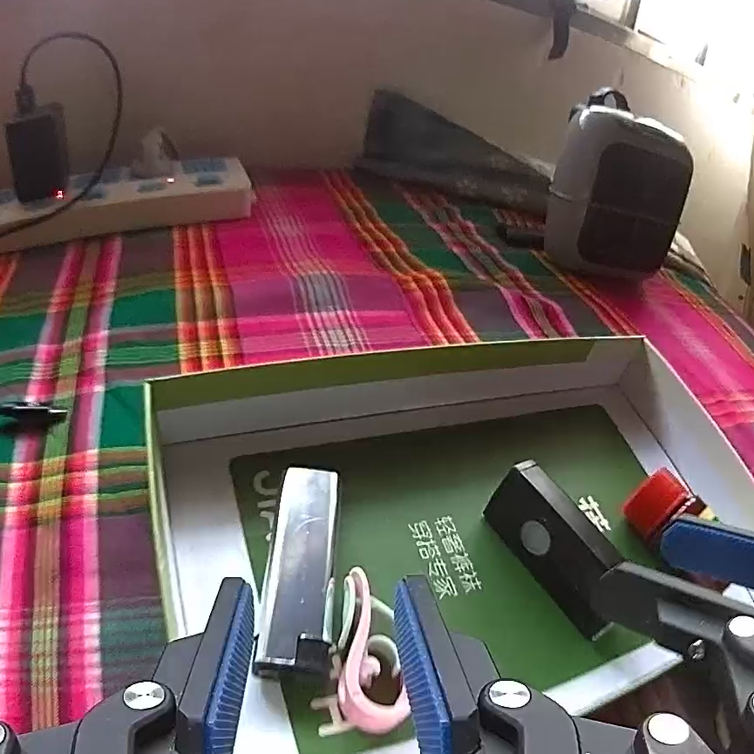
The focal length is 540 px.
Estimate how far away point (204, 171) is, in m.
0.359
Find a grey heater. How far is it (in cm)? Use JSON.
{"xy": [618, 198], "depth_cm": 30.8}
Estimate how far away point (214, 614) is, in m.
0.102
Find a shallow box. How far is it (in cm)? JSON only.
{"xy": [662, 385], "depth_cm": 23.1}
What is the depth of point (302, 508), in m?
0.183
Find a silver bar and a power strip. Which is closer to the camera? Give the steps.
Silver bar: pixel (300, 560), depth ~ 16.9 cm
Power strip: pixel (86, 207), depth ~ 31.6 cm
Comparison: 16.9 < 31.6
Closer: silver bar
